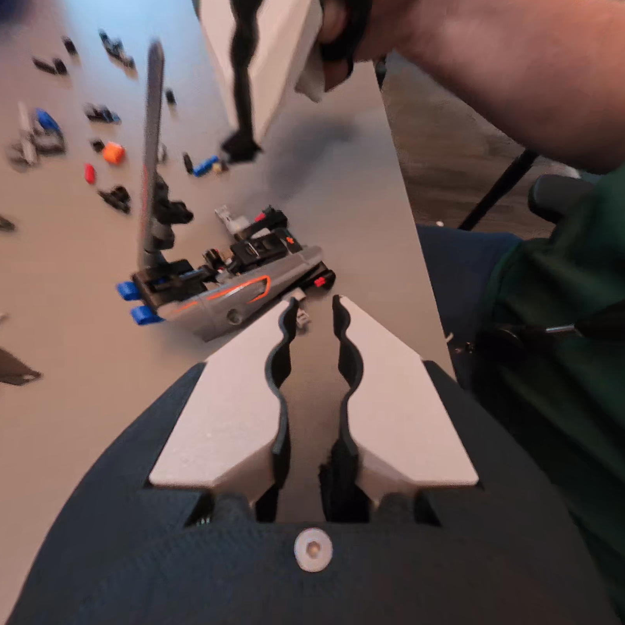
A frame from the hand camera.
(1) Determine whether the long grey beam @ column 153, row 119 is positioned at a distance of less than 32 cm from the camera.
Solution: Yes
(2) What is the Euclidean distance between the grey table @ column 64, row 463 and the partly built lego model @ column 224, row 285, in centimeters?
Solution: ~11.9 cm
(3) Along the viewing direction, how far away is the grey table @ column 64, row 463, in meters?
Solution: Close to 0.151 m.
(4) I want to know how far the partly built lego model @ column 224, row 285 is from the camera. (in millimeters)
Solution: I'd estimate 179 mm.
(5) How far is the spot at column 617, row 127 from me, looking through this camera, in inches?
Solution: Roughly 10.5 in from the viewpoint.
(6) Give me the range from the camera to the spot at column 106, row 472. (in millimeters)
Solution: 62 mm, roughly.
